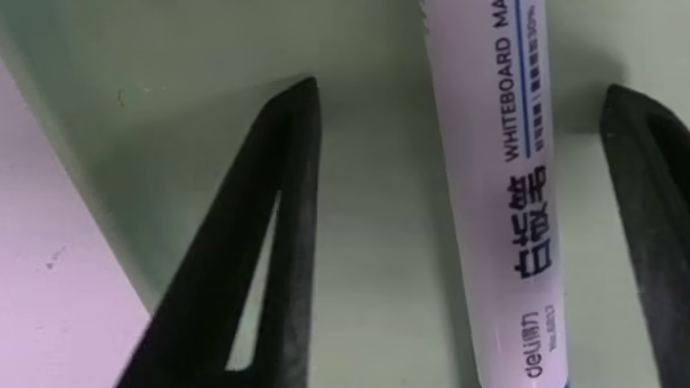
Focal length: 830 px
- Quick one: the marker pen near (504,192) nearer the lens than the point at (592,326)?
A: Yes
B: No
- A: Yes
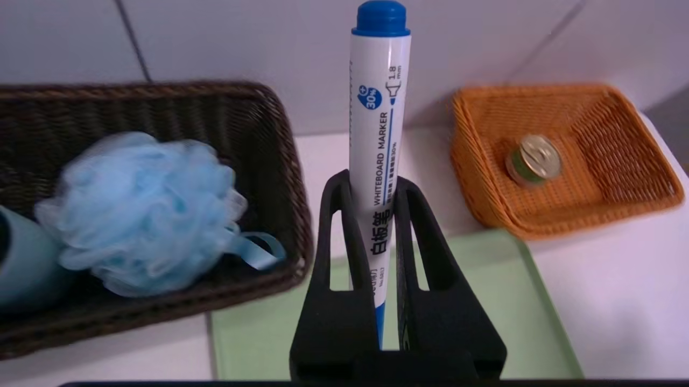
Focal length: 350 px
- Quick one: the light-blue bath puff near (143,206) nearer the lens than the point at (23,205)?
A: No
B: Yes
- B: Yes
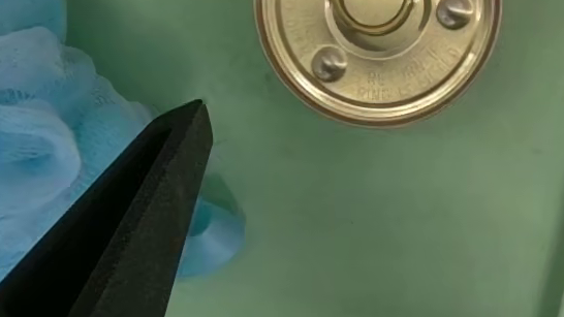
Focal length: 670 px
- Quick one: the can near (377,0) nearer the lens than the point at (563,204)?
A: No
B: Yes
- B: Yes
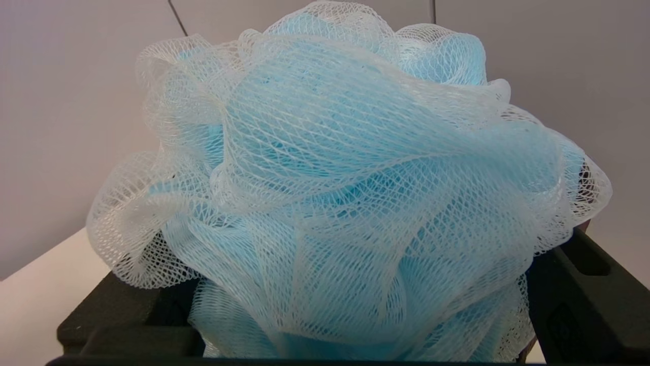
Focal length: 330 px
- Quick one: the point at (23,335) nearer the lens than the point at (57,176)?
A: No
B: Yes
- B: Yes
